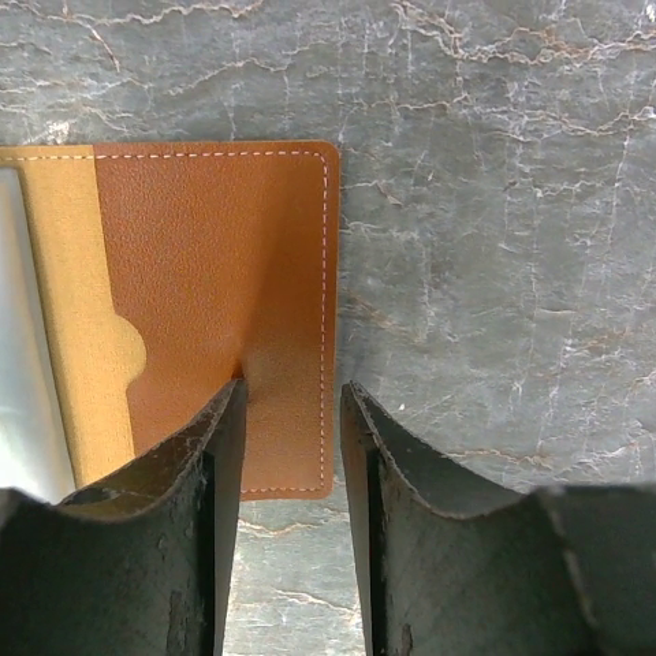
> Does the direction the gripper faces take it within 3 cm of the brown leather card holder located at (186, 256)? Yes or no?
No.
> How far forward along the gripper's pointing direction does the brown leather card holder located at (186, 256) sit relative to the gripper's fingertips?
Approx. 0.9 in.
